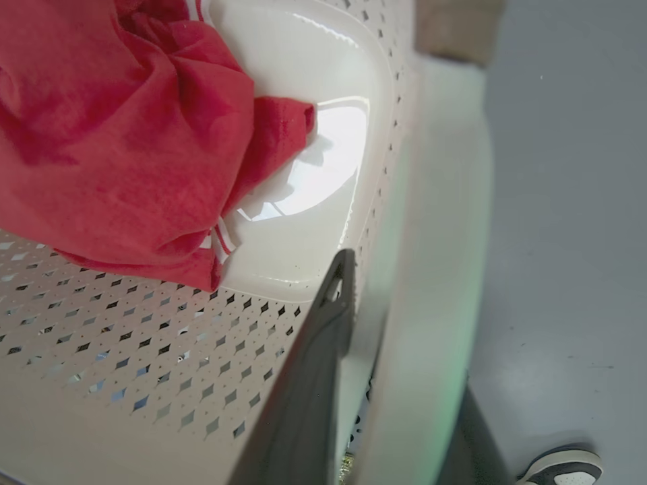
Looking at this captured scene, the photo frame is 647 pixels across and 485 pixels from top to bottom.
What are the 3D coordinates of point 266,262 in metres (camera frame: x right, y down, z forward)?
(-0.044, 0.015, 0.268)

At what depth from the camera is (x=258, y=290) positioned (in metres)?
0.273

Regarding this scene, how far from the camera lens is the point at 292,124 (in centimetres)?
21.9

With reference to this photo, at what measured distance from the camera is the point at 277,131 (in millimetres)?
223

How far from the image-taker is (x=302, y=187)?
0.797 ft

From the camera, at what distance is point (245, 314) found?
0.847ft

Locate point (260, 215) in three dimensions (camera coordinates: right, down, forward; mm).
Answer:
(-47, -20, 258)

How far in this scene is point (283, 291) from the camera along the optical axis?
267mm

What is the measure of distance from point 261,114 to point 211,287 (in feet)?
0.446

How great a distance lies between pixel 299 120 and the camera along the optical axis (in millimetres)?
217

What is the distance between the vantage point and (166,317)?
0.249m

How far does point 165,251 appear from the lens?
0.229 meters

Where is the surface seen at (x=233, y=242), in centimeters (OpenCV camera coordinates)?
(-6.9, 0.0, 26.6)
